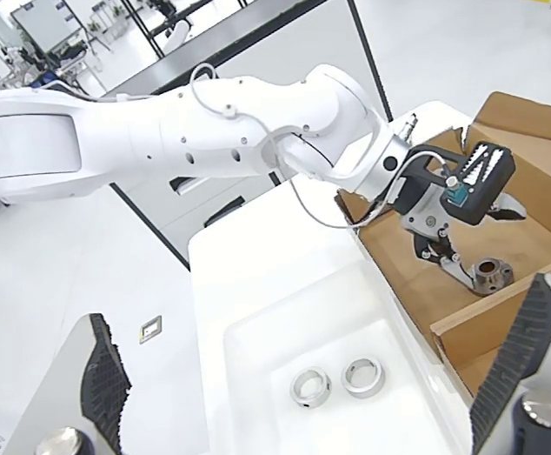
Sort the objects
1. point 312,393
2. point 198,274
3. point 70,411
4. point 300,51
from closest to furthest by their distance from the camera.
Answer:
point 70,411, point 312,393, point 198,274, point 300,51

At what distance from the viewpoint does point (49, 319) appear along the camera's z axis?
2.351 metres

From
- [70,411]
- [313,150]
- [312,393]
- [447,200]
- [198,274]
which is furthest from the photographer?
[198,274]

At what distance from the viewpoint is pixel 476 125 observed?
0.627 metres

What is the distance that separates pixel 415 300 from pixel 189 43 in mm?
1079

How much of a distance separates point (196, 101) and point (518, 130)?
0.509 metres

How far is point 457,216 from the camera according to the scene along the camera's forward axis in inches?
14.14

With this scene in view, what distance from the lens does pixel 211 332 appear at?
0.661m

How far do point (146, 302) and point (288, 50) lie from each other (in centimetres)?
142.1

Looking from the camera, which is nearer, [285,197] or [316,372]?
[316,372]

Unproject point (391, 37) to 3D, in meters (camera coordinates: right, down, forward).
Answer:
(0.797, -1.332, 3.081)

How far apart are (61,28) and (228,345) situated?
5347mm

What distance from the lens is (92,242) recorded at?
112.56 inches

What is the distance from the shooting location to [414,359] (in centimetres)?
44.5

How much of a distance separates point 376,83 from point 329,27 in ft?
0.592

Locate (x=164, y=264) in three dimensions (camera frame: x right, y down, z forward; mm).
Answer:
(-584, 196, 2236)

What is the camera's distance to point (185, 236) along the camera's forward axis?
1249mm

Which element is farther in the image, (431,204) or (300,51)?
(300,51)

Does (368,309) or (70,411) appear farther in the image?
(368,309)

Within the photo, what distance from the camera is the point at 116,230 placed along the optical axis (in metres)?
2.825

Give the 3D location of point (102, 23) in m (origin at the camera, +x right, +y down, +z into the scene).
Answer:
(-2.133, -2.479, 5.777)

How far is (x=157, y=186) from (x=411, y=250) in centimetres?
77.9

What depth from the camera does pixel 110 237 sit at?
2781 millimetres
